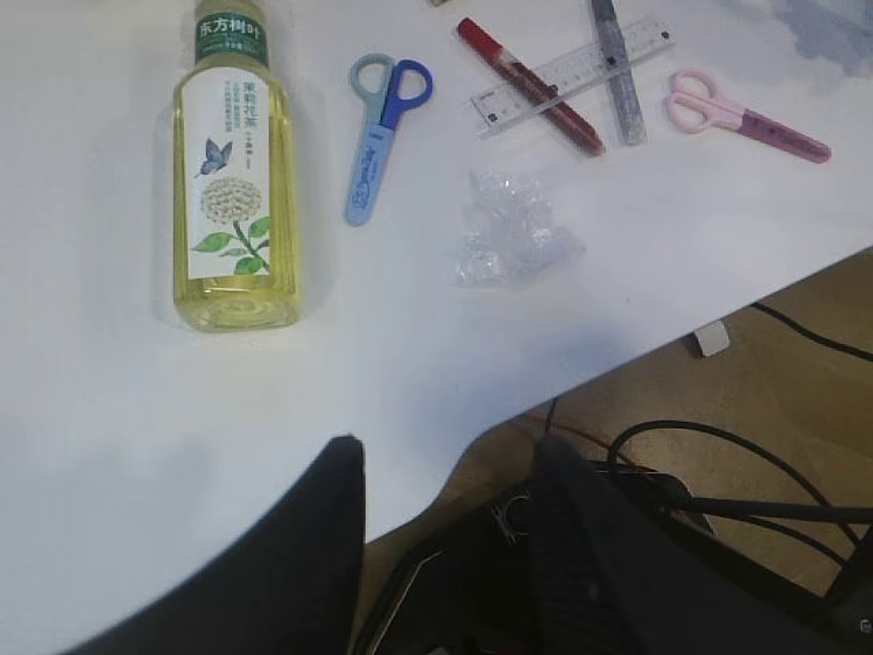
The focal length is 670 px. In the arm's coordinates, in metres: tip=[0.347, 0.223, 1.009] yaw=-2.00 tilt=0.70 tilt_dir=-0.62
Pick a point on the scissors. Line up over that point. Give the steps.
Scissors: pixel (719, 109)
Going straight down, the gripper lands at: (363, 513)
Error right in the picture ≈ 0.236 m
Error up in the picture ≈ 0.275 m
Picture right, in the arm's axes = (cos(yaw), sin(yaw)) = (cos(-2.00), sin(-2.00)) = (-0.416, -0.909)
Picture up, in the arm's axes = (-sin(yaw), cos(yaw)) = (0.909, -0.416)
Move = error right * picture right + error up * picture up = 0.236 * (-0.416, -0.909) + 0.275 * (0.909, -0.416) = (0.152, -0.329) m
Target = tip + move = (0.347, 0.223) + (0.152, -0.329) = (0.499, -0.106) m
Distance to move = sqrt(0.152^2 + (-0.329)^2) = 0.362 m
Lined up already (within 0.02 m)? 0.362 >= 0.02, so no
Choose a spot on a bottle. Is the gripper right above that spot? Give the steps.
Bottle: pixel (235, 221)
Going straight down, the gripper lands at: (363, 513)
Error right in the picture ≈ -0.072 m
Error up in the picture ≈ 0.134 m
Picture right, in the arm's axes = (cos(yaw), sin(yaw)) = (cos(-2.00), sin(-2.00)) = (-0.416, -0.909)
Picture up, in the arm's axes = (-sin(yaw), cos(yaw)) = (0.909, -0.416)
Move = error right * picture right + error up * picture up = -0.072 * (-0.416, -0.909) + 0.134 * (0.909, -0.416) = (0.152, 0.010) m
Target = tip + move = (0.347, 0.223) + (0.152, 0.010) = (0.499, 0.233) m
Distance to move = sqrt(0.152^2 + 0.010^2) = 0.152 m
Lined up (within 0.02 m)? 0.152 >= 0.02, so no
